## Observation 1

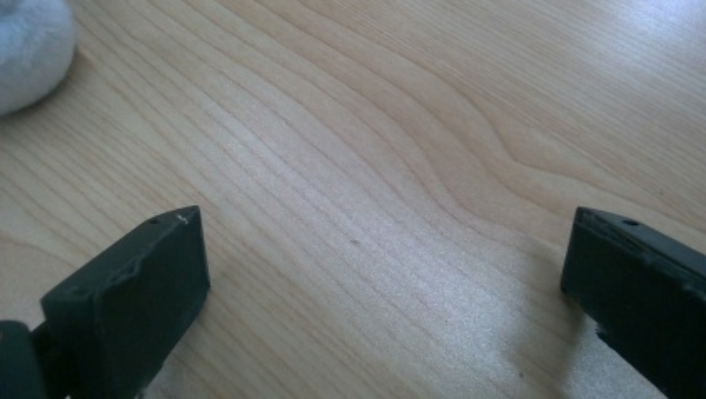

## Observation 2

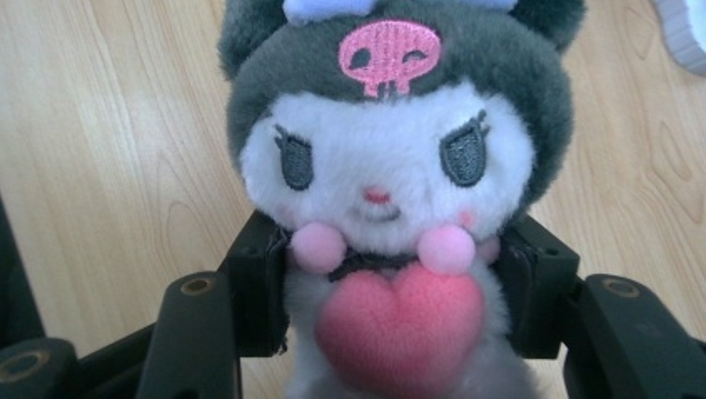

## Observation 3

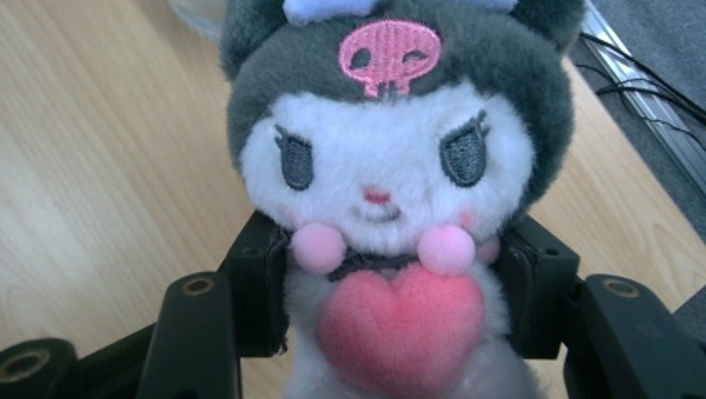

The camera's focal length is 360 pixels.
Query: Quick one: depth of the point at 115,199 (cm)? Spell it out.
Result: twenty-nine centimetres
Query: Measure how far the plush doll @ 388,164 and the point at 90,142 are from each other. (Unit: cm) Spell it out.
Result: thirty-one centimetres
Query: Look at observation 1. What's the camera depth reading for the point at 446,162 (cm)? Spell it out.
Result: eleven centimetres
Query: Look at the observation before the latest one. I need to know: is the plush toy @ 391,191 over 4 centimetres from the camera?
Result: yep
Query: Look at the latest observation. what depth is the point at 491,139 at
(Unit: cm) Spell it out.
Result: seven centimetres
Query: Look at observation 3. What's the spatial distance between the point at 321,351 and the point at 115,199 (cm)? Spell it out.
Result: twenty-eight centimetres
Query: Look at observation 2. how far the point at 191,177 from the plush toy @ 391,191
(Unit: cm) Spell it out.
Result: eighteen centimetres
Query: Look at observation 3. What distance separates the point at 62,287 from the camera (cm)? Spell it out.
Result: twenty-seven centimetres
